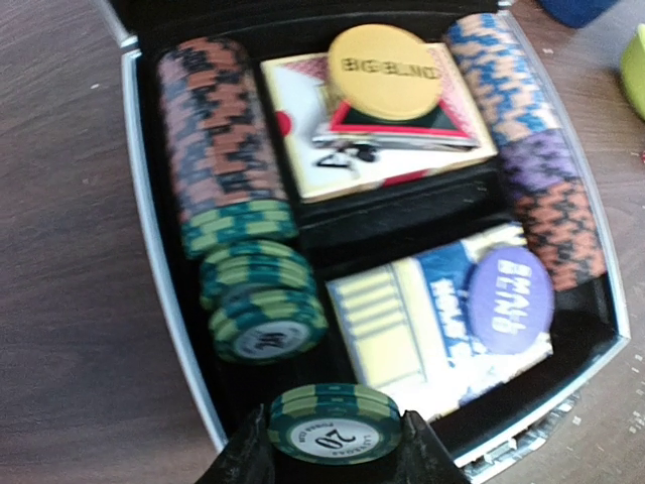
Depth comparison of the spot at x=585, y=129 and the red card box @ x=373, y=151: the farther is the spot at x=585, y=129.
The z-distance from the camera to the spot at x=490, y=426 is 11.5 cm.
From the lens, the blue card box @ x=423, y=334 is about 12.3 cm away.
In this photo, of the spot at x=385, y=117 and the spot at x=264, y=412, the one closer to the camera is the spot at x=264, y=412.
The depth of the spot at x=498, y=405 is 12.1 cm.
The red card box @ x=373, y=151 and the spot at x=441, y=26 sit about 8.3 cm from each other.
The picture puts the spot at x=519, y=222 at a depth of 14.3 cm.
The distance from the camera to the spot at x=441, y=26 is 13.9 cm.
